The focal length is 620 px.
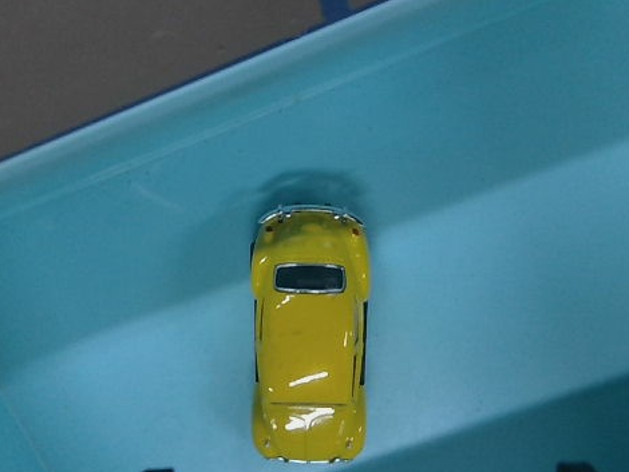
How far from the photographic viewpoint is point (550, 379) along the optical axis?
0.849 ft

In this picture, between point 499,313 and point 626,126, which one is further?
point 499,313

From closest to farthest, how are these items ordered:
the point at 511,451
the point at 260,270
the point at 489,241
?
the point at 260,270, the point at 489,241, the point at 511,451

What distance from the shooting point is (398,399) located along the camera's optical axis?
0.868 feet

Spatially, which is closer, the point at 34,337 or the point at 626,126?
the point at 626,126

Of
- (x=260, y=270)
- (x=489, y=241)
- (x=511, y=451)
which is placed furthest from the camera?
(x=511, y=451)

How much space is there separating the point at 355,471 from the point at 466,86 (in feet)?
0.560

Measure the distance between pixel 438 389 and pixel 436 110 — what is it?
0.117 meters

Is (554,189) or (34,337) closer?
(554,189)

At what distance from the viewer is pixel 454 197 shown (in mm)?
242

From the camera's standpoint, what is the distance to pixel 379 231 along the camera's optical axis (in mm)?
247

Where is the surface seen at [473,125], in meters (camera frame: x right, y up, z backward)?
(0.060, 0.042, -0.235)

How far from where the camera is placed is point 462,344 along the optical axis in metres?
0.258

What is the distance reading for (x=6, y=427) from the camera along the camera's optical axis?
0.884 ft

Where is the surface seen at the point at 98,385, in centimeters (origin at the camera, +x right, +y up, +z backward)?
(-9.4, -6.5, -26.9)

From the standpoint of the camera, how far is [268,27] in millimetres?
233

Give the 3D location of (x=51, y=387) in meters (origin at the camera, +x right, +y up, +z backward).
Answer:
(-0.115, -0.066, -0.270)

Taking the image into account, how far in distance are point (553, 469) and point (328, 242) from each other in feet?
0.490

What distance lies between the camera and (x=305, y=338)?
0.731 feet

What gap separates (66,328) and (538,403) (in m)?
0.203

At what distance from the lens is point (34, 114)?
24.6cm

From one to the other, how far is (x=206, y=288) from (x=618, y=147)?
0.560 ft

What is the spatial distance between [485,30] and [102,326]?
192mm
